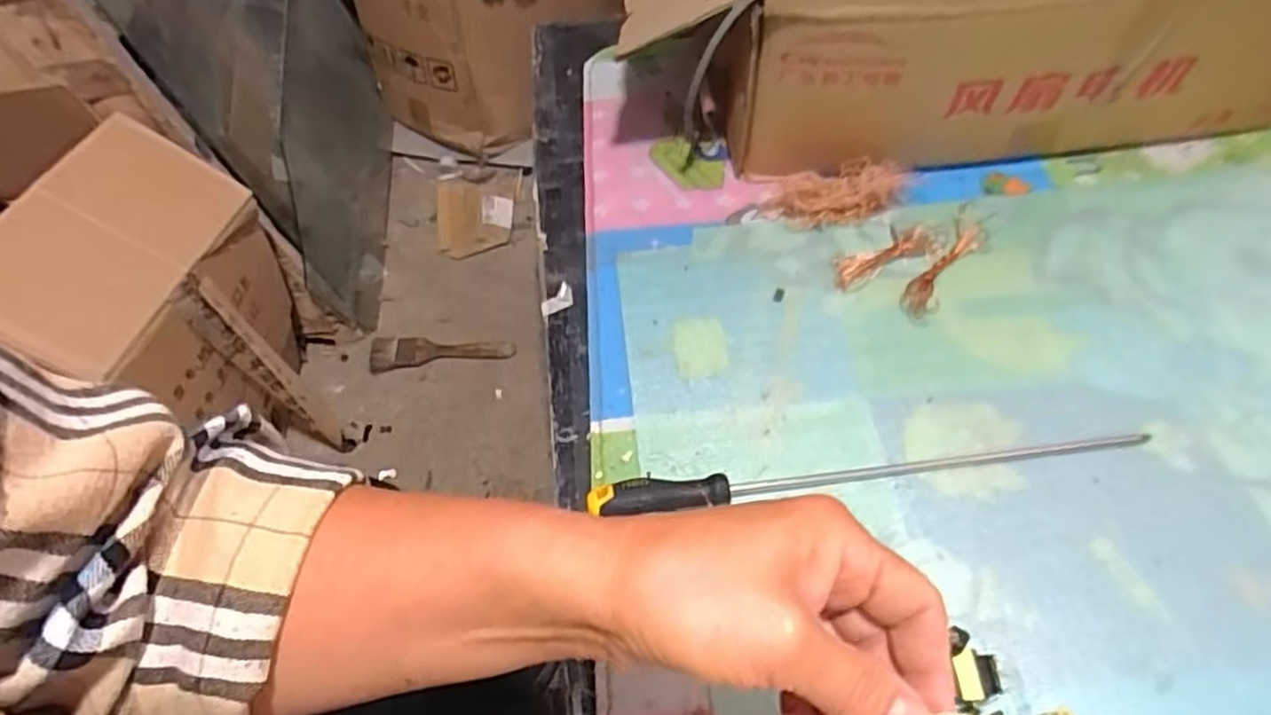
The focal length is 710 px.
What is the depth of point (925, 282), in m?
0.59
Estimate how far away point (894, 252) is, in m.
0.60
